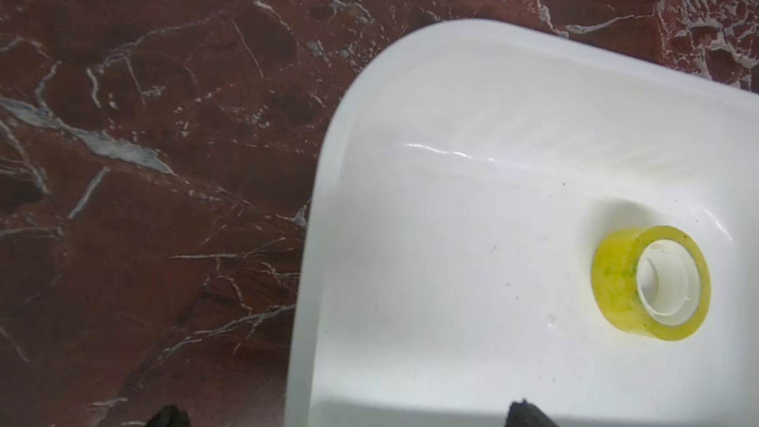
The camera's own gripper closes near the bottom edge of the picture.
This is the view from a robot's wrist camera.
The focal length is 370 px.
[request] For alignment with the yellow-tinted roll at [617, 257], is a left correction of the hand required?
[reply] no
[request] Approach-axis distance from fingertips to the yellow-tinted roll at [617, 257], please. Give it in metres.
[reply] approximately 0.081 metres
